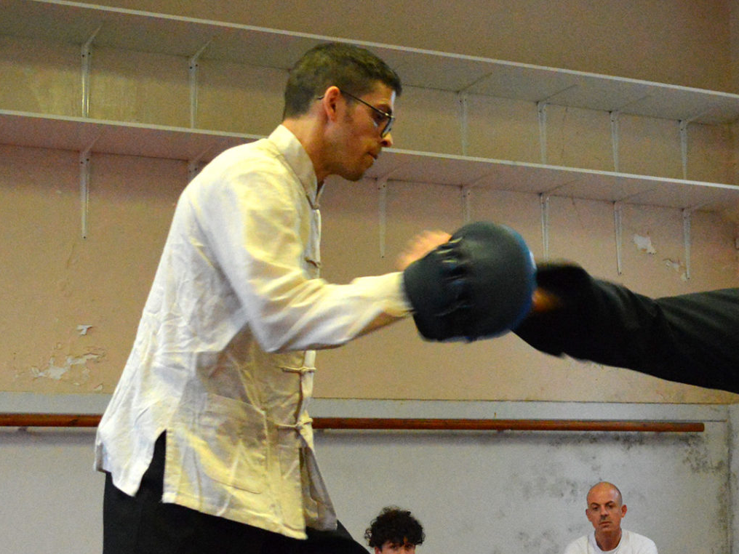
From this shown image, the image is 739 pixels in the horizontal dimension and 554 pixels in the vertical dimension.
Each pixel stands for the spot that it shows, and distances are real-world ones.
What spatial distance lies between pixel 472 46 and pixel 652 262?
5.30 feet

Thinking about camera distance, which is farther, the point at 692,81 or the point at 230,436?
the point at 692,81

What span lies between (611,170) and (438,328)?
6014 millimetres

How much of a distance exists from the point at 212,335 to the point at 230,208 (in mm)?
212

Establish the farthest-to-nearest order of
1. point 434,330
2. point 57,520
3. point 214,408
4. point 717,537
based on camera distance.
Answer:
point 717,537
point 57,520
point 214,408
point 434,330

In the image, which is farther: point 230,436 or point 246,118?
point 246,118

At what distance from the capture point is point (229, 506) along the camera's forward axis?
7.06ft

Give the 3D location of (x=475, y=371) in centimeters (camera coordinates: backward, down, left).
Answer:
(-716, 51, -57)

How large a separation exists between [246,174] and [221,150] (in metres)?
4.64

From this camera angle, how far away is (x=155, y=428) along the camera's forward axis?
2193mm

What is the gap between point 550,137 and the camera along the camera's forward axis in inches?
299

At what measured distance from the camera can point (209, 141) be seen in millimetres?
6593

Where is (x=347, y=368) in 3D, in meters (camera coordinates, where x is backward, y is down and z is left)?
(-6.90, 0.47, 0.11)

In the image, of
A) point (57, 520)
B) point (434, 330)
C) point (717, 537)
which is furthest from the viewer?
point (717, 537)

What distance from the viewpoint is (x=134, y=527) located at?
217 centimetres

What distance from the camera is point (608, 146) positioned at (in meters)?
7.73

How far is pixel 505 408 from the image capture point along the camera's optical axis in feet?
23.3

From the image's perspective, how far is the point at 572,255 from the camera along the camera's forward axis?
292 inches

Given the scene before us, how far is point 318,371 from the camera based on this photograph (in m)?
6.77

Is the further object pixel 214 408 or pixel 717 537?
pixel 717 537

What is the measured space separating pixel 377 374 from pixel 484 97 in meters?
1.70

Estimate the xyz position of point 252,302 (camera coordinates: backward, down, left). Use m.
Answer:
(-2.07, 0.04, 0.17)

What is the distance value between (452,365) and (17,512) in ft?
7.44
